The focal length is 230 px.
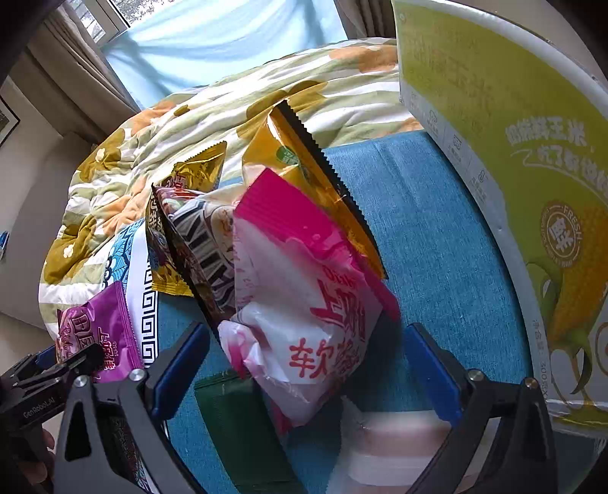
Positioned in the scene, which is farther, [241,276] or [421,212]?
[421,212]

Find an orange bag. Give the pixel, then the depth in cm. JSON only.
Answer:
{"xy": [304, 167], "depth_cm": 10.4}

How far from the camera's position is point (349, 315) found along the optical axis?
9.0 cm

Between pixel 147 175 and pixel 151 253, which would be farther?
pixel 147 175

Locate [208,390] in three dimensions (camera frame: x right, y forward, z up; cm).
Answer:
(-6.7, 13.4, -9.2)

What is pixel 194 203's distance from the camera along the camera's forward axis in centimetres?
10.1

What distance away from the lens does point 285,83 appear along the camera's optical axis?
0.570m

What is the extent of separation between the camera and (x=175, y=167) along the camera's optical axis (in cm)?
13.9

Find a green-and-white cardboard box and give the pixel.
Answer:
(513, 152)

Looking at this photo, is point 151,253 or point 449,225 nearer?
point 449,225

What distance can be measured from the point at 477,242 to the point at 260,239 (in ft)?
0.457

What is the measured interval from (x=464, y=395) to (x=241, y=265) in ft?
0.309

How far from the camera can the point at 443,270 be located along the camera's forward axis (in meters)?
0.126

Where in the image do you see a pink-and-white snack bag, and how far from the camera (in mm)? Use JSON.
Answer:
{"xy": [304, 312], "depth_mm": 82}

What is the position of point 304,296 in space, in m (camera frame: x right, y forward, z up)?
(0.000, 0.082, -0.013)

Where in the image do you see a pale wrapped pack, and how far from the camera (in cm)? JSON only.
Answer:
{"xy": [399, 448], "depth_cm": 7.2}

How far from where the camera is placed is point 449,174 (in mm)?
148

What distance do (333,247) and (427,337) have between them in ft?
0.197

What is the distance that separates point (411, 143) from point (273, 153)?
13.4 centimetres

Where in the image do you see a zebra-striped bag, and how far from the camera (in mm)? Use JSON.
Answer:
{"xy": [205, 243], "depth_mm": 95}

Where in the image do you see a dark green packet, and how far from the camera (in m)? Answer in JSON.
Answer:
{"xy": [236, 426], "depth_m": 0.120}

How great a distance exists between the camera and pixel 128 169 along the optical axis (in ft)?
2.368

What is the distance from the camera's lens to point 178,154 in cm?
62.9
